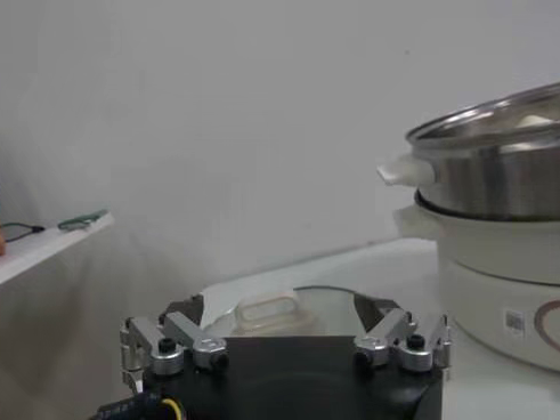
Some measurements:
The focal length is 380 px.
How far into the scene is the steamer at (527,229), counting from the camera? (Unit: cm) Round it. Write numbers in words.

Thirty centimetres

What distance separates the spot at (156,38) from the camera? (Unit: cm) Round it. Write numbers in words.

Sixty-eight centimetres

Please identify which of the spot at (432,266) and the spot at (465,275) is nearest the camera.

The spot at (465,275)

